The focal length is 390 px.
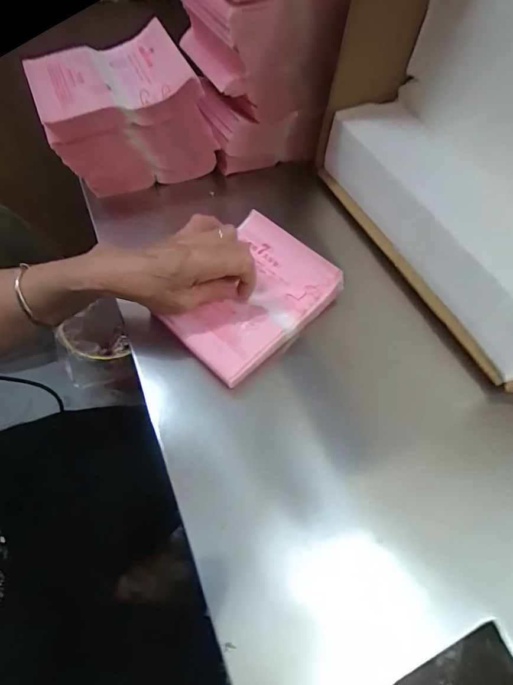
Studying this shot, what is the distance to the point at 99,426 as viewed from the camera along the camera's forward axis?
53.7cm

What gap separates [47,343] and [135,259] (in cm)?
93.1

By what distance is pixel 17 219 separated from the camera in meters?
0.91

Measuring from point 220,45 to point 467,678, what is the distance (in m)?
0.67

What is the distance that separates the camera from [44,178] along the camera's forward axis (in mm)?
846

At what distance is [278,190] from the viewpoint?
0.51 m

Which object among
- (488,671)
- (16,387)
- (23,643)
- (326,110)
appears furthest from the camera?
(16,387)

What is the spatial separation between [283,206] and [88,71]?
25.7 cm

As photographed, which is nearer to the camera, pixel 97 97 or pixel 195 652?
pixel 97 97

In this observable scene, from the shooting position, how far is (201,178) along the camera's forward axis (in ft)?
1.67

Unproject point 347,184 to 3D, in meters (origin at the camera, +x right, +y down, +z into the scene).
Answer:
(0.109, -0.189, 0.474)

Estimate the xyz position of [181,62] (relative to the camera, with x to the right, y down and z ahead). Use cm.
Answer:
(-7.8, -29.1, 41.1)

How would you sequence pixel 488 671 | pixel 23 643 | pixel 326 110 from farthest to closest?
1. pixel 326 110
2. pixel 23 643
3. pixel 488 671

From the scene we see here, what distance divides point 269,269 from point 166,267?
0.13 meters

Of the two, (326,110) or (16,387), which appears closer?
(326,110)

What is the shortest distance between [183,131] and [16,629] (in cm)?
56.5

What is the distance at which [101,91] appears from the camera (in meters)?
0.39

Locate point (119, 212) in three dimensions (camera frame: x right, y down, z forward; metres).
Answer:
(-0.162, -0.153, 0.465)

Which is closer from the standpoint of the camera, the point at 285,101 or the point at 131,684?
the point at 131,684

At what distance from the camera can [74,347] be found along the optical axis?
86.2 cm

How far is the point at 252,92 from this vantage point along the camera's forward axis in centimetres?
44.1

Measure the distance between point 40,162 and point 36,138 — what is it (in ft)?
0.15

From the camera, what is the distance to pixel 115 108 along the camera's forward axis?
0.39m
